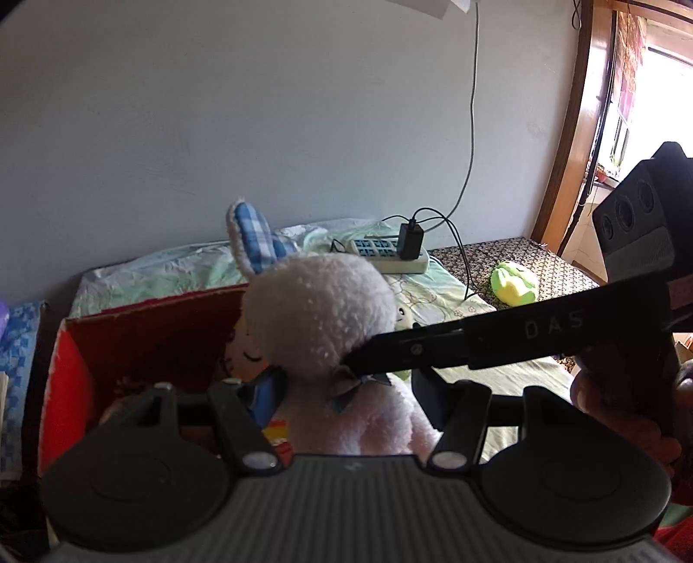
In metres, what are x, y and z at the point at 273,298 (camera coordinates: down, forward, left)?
(0.004, 0.130, 0.035)

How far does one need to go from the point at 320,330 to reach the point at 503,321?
0.221 feet

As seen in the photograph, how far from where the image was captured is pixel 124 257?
56.1 centimetres

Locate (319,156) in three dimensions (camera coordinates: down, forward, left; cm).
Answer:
(-30.0, 69.1, 8.5)

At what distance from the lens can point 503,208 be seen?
45.42 inches

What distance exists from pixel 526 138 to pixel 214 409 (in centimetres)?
129.9

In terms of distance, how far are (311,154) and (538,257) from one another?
38.50 inches

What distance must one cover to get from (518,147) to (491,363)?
1195mm

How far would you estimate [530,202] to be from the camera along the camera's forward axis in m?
1.232

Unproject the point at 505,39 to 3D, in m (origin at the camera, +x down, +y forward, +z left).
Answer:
(-0.789, 0.711, -0.470)

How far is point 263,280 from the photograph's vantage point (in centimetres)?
13.7

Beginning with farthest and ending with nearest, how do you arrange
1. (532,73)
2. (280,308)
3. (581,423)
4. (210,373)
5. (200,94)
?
1. (532,73)
2. (200,94)
3. (210,373)
4. (280,308)
5. (581,423)

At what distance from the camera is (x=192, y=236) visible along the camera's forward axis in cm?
63.4

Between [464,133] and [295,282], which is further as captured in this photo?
[464,133]

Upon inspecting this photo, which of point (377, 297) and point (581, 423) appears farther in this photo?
point (377, 297)

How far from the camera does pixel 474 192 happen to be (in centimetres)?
101.7

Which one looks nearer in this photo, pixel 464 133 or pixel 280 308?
pixel 280 308

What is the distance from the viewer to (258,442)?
6.6cm

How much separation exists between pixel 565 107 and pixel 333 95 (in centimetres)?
109.6

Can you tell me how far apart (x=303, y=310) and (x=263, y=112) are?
60.0cm

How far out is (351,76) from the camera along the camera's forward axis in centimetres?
61.0

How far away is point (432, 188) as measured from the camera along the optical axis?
0.913 meters

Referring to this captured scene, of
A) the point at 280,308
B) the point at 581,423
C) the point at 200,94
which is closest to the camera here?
the point at 581,423
